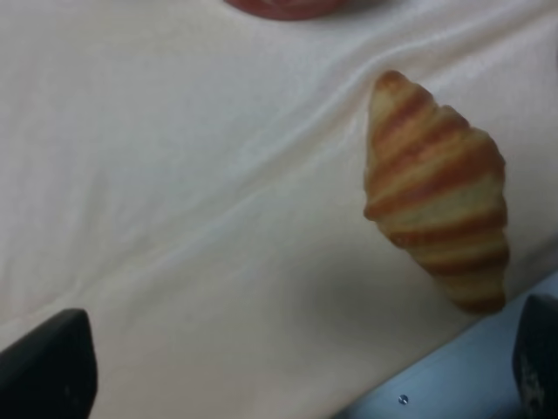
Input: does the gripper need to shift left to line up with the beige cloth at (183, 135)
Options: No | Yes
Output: Yes
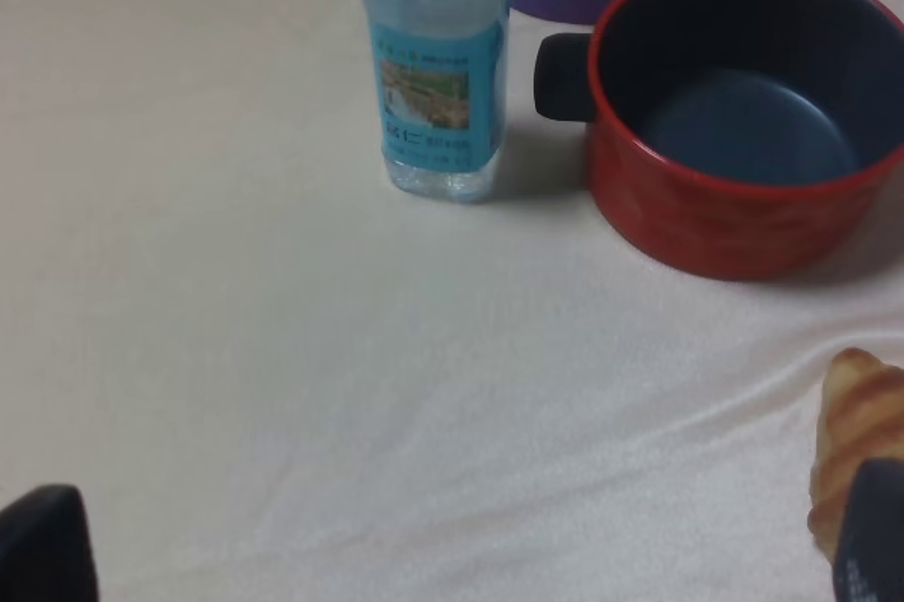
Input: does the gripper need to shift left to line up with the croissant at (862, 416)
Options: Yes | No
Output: No
